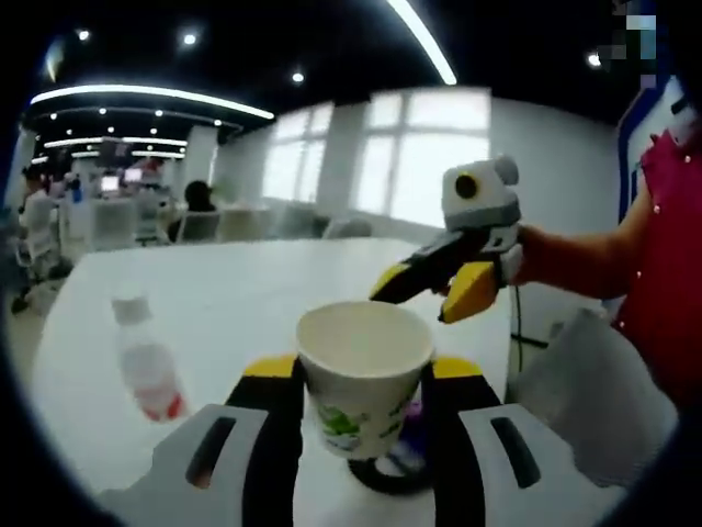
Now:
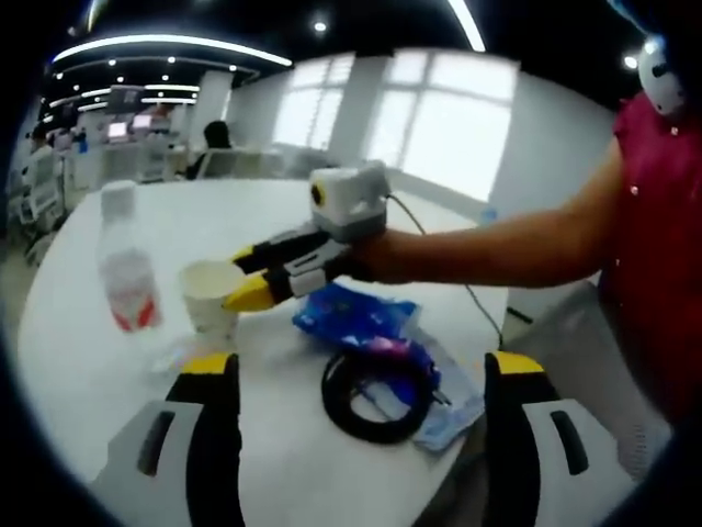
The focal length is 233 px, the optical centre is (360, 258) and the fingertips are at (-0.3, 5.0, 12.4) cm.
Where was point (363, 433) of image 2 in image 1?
[387, 488]
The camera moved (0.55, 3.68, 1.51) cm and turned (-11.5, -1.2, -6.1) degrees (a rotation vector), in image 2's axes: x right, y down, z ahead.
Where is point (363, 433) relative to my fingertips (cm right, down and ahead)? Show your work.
Same point in image 1: (387, 488)
Lens distortion: too large to triangulate
Depth by eye ≈ 16.2 cm
Right of the camera ≈ 0.3 cm
Down from the camera ≈ 15.3 cm
From the fingertips = (right, down, depth) - fingertips = (0.3, 15.3, 16.2) - (-0.3, 5.0, 12.4) = (0.6, 10.3, 3.8) cm
Between the fingers? no
